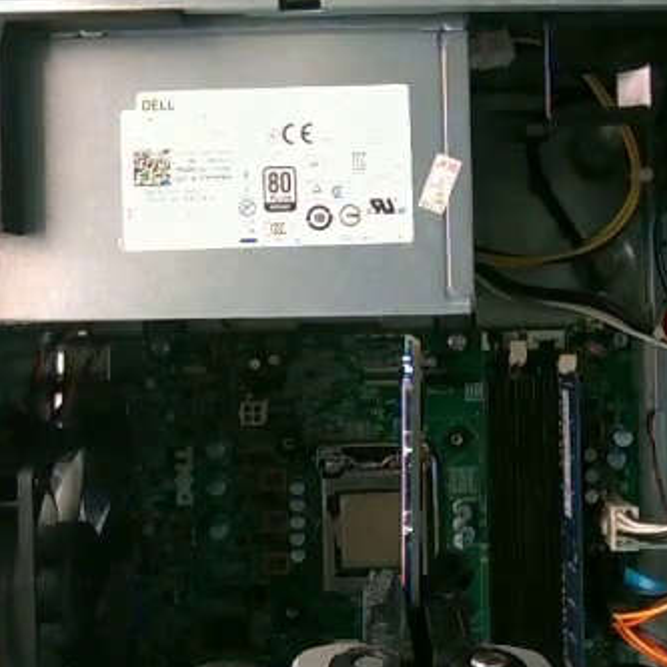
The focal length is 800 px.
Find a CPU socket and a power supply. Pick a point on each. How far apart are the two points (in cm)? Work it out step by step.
CPU socket: at (367, 529), depth ≈ 34.8 cm
Power supply: at (237, 175), depth ≈ 21.3 cm
Offset across the image ≈ 13.9 cm
Depth offset = 34.8 - 21.3 = 13.5 cm
Distance = √(offset across the image² + depth offset²) = √(13.9² + 13.5²) = 19.4 cm
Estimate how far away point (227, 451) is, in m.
0.353
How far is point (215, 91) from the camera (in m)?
0.213
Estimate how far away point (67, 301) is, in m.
0.212
